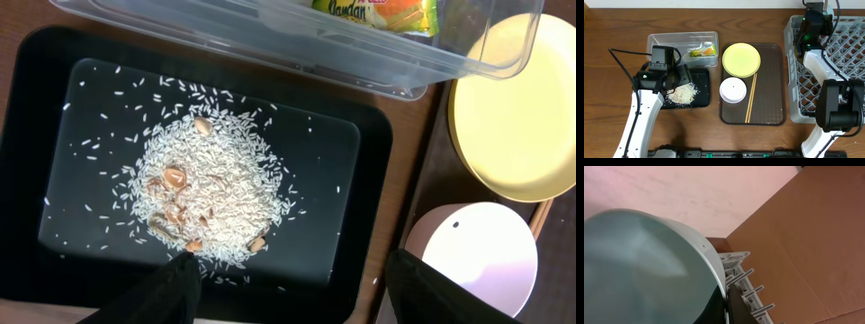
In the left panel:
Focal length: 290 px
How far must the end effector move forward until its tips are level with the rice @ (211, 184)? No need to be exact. ~6in
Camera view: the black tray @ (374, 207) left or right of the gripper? right
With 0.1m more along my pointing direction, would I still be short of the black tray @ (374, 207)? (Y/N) Y
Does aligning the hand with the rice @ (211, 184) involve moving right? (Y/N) N
